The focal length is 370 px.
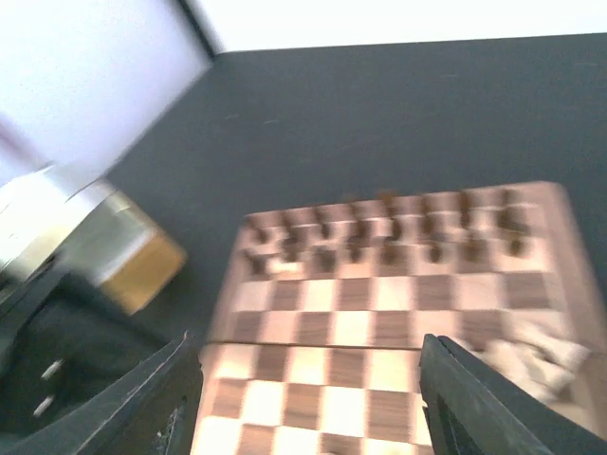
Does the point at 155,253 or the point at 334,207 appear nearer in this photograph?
the point at 334,207

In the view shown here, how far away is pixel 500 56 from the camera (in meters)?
0.457

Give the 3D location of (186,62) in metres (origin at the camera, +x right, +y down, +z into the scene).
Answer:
(-0.248, -0.365, 0.807)

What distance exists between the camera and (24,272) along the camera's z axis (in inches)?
7.19

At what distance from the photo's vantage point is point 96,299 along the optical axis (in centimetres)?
20.0

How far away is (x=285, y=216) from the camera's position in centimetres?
34.1

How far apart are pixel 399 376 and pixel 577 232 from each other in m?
0.185

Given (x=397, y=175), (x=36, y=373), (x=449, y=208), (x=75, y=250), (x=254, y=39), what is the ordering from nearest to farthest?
(x=36, y=373) → (x=449, y=208) → (x=397, y=175) → (x=75, y=250) → (x=254, y=39)

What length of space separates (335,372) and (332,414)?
0.094 feet

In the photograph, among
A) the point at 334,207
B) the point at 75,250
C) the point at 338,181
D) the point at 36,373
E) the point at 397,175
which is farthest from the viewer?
the point at 75,250

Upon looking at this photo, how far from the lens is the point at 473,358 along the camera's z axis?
7.6 cm

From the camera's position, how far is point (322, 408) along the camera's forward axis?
0.257 m

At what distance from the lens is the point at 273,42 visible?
727 mm

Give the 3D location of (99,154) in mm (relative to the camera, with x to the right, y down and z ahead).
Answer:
(-384, -143, 705)

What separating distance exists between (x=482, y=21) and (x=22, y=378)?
24.13 inches

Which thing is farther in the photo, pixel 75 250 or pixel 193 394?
pixel 75 250

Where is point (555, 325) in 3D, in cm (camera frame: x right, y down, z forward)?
(16.4, 6.2, 23.6)

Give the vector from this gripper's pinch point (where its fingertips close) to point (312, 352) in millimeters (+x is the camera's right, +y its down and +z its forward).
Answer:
(7, 61, 188)

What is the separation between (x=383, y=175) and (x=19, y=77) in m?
0.594

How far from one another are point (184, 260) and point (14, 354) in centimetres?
28.3

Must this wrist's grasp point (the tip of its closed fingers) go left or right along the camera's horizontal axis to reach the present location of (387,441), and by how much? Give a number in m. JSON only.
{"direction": "right", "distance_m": 0.052}

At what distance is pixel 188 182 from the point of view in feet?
1.744

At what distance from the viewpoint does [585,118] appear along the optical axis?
35.5cm

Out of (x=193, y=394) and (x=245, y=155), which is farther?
(x=245, y=155)

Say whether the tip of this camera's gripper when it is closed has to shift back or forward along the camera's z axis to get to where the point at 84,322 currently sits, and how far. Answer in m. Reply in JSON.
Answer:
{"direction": "forward", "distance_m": 0.078}

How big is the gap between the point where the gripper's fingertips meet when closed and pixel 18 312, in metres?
0.141

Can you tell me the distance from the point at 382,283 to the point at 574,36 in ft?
1.294
